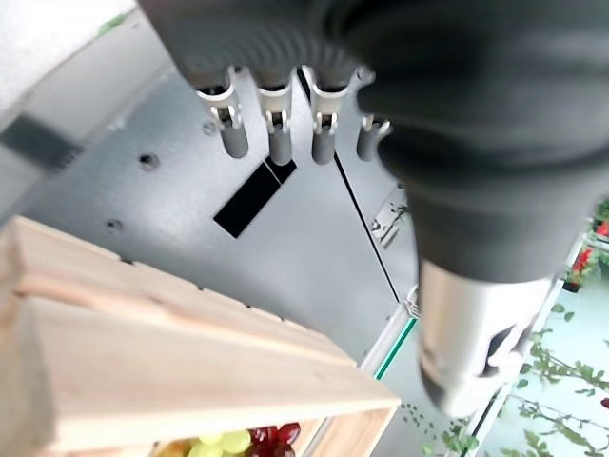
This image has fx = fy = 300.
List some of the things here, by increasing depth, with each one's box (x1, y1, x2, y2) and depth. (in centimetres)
1. wooden crate: [0, 218, 400, 457], 9.5 cm
2. green grape: [198, 433, 223, 446], 24.8 cm
3. red grape: [249, 426, 278, 447], 26.7 cm
4. red grape: [277, 423, 301, 445], 26.8 cm

